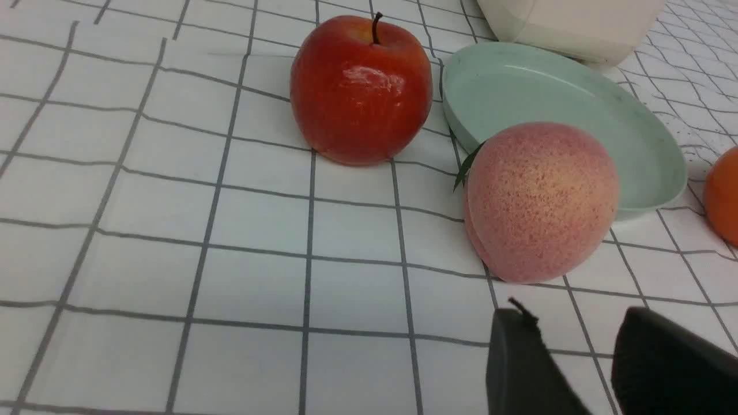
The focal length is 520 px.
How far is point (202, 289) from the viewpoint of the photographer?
0.22m

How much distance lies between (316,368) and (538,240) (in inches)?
4.34

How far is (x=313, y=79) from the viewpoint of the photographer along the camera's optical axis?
25.8 centimetres

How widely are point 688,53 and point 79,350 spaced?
0.70 meters

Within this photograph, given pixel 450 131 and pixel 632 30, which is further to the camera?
pixel 632 30

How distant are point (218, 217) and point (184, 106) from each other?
8.4 centimetres

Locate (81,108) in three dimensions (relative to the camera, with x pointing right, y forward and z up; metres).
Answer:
(-0.152, 0.273, 0.055)

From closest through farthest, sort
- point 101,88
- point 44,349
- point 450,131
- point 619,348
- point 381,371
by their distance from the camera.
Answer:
1. point 619,348
2. point 44,349
3. point 381,371
4. point 101,88
5. point 450,131

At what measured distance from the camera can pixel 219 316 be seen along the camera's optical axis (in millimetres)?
211

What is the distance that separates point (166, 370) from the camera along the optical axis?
0.19 metres

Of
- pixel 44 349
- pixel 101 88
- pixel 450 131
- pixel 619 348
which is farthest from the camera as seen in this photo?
pixel 450 131

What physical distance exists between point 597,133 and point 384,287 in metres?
0.25

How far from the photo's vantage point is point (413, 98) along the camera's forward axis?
264 mm

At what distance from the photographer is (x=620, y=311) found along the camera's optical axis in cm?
28.0

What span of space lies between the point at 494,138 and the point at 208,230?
0.14 m

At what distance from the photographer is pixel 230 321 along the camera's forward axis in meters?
0.21

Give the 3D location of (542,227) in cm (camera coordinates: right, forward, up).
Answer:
(7.4, 22.8, -0.6)

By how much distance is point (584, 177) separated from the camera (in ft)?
0.75

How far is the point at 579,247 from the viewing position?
238 millimetres

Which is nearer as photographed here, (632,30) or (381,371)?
(381,371)

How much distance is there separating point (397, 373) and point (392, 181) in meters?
0.12

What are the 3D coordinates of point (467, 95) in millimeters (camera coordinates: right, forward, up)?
(70, 387, 88)

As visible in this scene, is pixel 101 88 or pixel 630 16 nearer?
pixel 101 88
